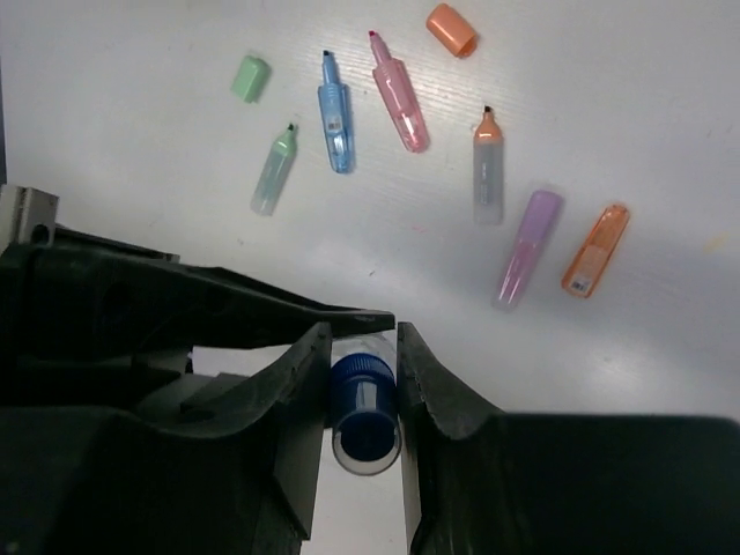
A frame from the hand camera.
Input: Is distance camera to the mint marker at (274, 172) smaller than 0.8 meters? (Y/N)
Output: Y
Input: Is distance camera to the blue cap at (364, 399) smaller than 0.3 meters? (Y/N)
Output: Y
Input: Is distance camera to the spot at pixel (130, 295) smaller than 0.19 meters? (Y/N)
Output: Y
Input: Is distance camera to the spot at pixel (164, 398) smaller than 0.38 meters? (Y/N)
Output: Y
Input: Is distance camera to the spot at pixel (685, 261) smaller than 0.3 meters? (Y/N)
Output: N
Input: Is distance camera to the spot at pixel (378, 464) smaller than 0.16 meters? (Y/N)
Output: Y
